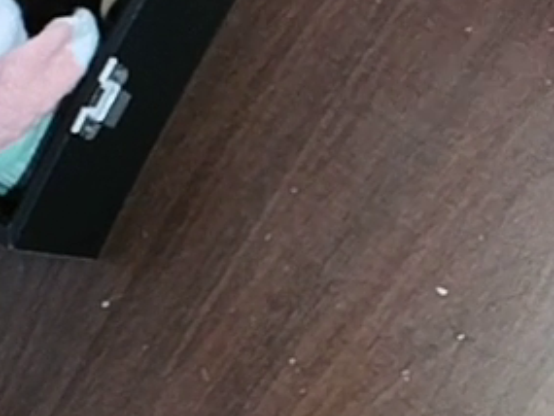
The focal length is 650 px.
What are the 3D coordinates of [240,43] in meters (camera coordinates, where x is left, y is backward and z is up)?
(0.018, -0.303, 0.078)

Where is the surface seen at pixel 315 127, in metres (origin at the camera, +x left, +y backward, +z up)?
(-0.017, -0.292, 0.036)

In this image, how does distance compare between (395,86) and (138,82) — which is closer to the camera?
(138,82)

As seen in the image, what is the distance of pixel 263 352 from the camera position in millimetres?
283

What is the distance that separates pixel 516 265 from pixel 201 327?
0.466ft

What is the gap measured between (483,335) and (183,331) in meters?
0.13

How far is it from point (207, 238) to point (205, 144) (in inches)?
1.69

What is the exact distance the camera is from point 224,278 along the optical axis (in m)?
0.29

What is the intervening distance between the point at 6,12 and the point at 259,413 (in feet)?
0.65

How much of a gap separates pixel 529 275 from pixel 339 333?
8.7 centimetres

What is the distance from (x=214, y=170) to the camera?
11.69 inches

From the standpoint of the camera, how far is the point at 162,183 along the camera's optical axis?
0.30 meters

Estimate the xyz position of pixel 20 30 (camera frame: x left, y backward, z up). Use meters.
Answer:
(0.099, -0.234, 0.069)

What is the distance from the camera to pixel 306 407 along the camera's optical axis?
0.910 feet

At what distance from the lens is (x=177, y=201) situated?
29.8 centimetres

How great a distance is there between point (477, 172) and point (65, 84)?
0.17 meters

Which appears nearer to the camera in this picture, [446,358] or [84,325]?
[446,358]

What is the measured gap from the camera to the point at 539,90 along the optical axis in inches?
10.98

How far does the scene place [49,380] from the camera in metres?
0.30

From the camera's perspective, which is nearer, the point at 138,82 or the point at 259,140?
the point at 138,82

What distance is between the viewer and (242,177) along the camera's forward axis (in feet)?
0.97
